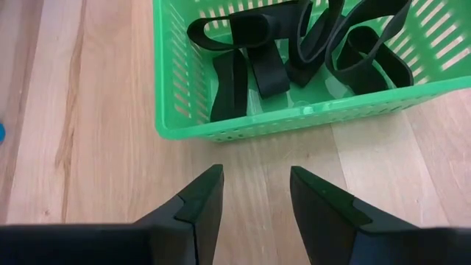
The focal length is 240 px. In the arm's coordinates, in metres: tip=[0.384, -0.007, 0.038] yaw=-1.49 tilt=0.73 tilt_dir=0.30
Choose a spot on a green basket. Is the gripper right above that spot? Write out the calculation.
Green basket: at (430, 43)
Spot straight below the gripper: (267, 186)
Offset right in the picture ~ 0.093 m
Offset up in the picture ~ 0.068 m
Picture right, in the arm's axes = (cos(yaw), sin(yaw)) = (cos(-1.49), sin(-1.49)) = (0.081, -0.997)
Picture up, in the arm's axes = (-sin(yaw), cos(yaw)) = (0.997, 0.081)
Move = offset right * picture right + offset up * picture up = 0.093 * (0.081, -0.997) + 0.068 * (0.997, 0.081) = (0.075, -0.087) m
Target = tip + move = (0.384, -0.007) + (0.075, -0.087) = (0.459, -0.094) m
Length of the move = sqrt(0.075**2 + (-0.087)**2) = 0.115 m
Lined up (within 0.02 m)? 0.115 >= 0.02, so no
